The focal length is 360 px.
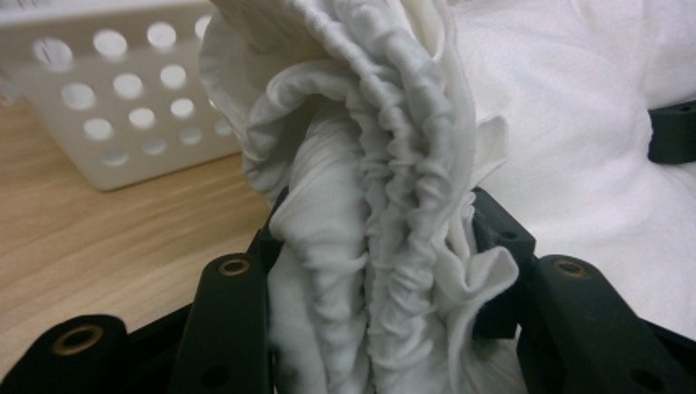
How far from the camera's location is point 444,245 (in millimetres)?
70

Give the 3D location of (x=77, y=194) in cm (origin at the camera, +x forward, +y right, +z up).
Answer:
(15.0, -11.4, 0.1)

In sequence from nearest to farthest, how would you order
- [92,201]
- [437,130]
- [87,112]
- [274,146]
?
[437,130] < [274,146] < [87,112] < [92,201]

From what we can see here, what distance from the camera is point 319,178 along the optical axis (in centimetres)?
7.6

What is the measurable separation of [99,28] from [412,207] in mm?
102

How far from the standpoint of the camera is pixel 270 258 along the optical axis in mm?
77

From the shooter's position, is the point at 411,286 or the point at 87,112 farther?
the point at 87,112

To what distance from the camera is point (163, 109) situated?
0.132 metres

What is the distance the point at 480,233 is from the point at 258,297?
0.167ft

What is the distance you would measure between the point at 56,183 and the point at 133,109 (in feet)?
0.201

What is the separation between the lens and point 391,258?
0.069 m

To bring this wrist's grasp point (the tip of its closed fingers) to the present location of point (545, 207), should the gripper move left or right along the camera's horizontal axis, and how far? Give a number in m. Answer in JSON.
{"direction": "right", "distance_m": 0.053}

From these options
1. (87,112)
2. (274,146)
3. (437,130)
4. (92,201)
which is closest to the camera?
(437,130)

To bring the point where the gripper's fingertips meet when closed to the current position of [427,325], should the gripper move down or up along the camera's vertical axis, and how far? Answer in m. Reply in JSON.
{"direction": "down", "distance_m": 0.019}

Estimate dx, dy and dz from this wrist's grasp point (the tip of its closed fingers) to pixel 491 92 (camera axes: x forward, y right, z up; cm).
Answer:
(0.2, 3.6, 4.0)

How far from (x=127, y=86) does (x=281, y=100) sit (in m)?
0.072

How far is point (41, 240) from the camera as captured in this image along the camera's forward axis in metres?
0.137

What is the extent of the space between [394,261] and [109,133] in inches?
4.66

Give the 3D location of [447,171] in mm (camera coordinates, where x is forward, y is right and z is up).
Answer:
(62, 18, 4)

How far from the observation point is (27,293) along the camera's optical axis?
12.5cm

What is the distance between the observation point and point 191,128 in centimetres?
14.6

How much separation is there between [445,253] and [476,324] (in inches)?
0.73

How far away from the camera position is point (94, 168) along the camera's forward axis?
0.138 m

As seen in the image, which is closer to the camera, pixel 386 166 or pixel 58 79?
pixel 386 166

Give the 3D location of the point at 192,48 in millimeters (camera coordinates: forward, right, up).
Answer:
(119, -52, 50)

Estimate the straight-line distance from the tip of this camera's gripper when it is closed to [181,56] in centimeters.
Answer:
8.6

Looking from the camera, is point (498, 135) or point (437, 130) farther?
point (498, 135)
